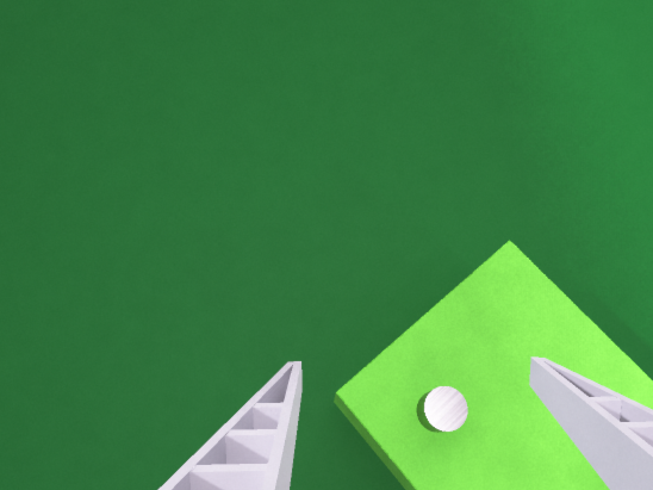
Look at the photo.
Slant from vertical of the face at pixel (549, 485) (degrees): 90
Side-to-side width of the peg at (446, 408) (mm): 16
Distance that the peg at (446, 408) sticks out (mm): 17
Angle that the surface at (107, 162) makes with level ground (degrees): 0
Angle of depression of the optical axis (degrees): 69
